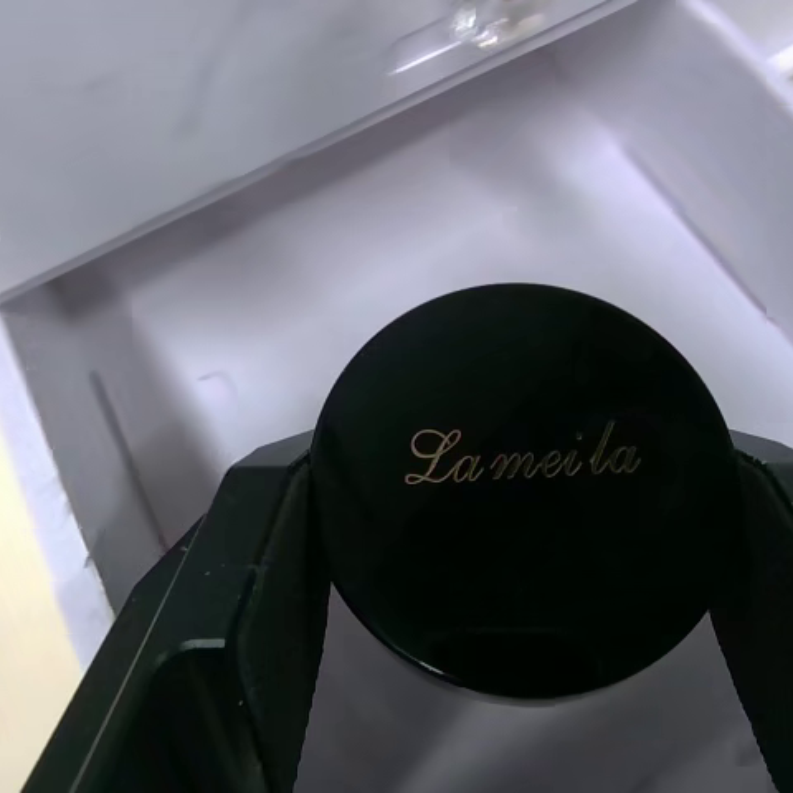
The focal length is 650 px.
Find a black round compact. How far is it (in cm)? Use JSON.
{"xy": [524, 458], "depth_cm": 7.8}
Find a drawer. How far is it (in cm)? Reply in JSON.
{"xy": [635, 164], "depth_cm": 16.8}
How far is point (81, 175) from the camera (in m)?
0.084
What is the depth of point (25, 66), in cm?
7.0
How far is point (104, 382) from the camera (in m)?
0.130
